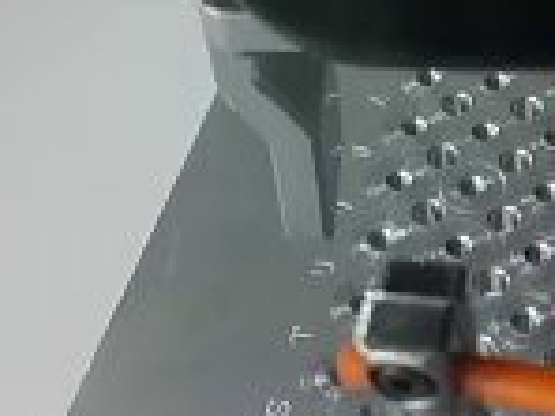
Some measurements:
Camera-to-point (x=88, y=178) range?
134.8 cm
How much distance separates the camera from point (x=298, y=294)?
28.0 cm
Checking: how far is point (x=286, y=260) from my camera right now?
28.9 cm
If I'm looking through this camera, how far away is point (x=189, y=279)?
29.4 cm
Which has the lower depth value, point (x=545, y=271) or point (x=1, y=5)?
Point (x=545, y=271)
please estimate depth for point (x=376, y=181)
29.9 cm
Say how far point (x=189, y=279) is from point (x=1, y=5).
134.7 cm
